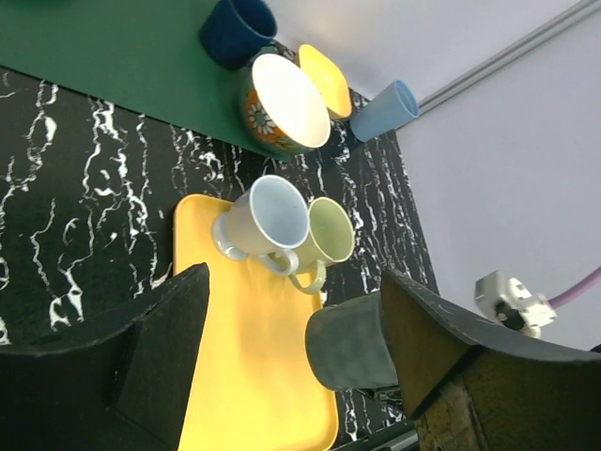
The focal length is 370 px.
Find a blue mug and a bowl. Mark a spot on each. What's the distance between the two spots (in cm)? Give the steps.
Blue mug: pixel (238, 27), depth: about 50.4 cm
Bowl: pixel (283, 105), depth: about 57.2 cm
Gap in the image plane: about 10.4 cm
Depth gap = 57.2 - 50.4 = 6.8 cm
Total distance = sqrt(gap in the image plane^2 + depth gap^2) = sqrt(10.4^2 + 6.8^2) = 12.4 cm
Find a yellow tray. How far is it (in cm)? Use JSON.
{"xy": [257, 398], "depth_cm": 41.1}
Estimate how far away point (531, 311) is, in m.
0.274
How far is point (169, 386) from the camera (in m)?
0.102
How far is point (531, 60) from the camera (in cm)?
81.4
